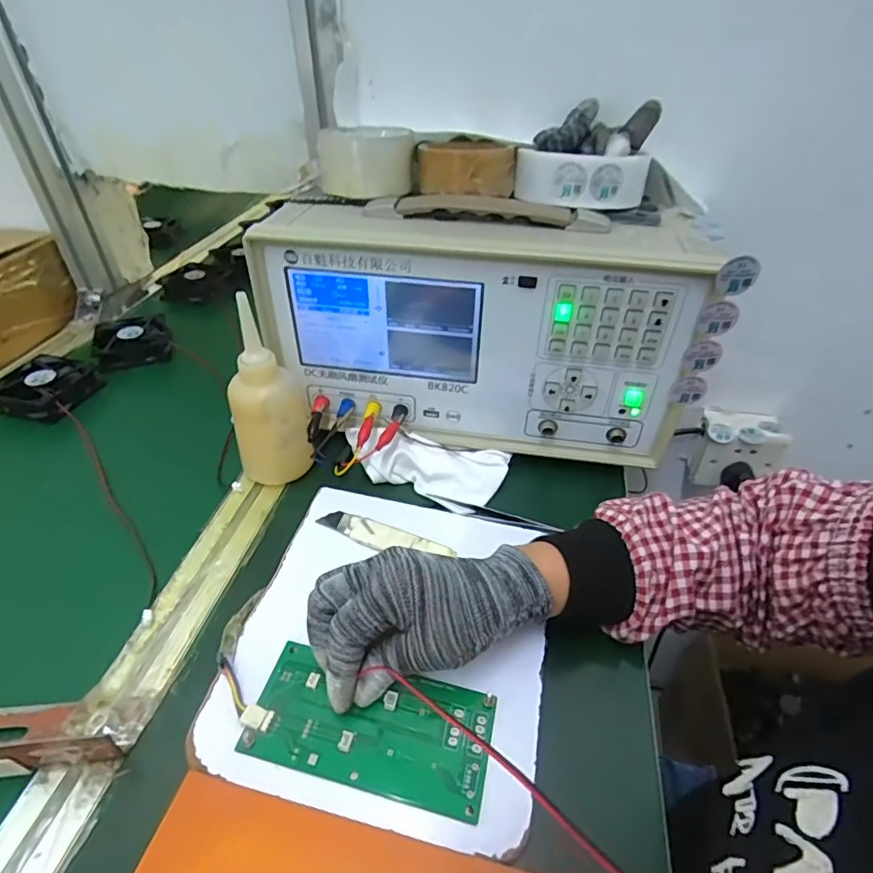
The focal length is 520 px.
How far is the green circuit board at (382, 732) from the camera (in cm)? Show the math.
Edges: (260, 693), (488, 765)
Actual span: about 13.5 cm
Span in pixels = sqrt((488 - 260)^2 + (765 - 693)^2) = 239 px
Distance = focal length * actual span / span in pixels = 520 * 13.5 / 239 = 29.4 cm
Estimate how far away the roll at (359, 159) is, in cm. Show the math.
Edges: (318, 163), (412, 163)
Actual span: about 8.2 cm
Span in pixels = 412 - 318 = 94 px
Distance = focal length * actual span / span in pixels = 520 * 8.2 / 94 = 45.4 cm
